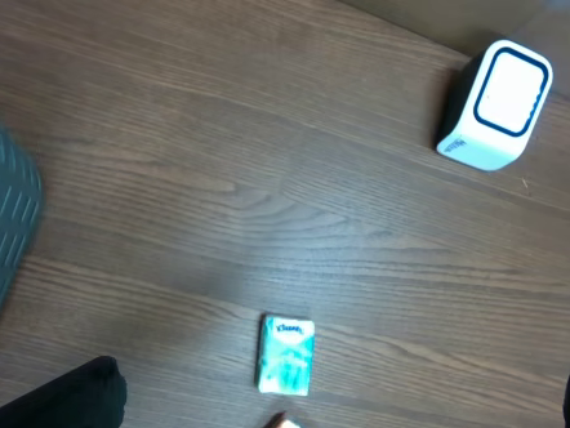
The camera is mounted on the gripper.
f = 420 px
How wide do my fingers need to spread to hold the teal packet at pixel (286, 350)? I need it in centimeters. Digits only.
5.2
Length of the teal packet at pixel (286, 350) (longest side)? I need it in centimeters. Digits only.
7.5
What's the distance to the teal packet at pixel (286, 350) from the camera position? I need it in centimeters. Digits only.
41.8
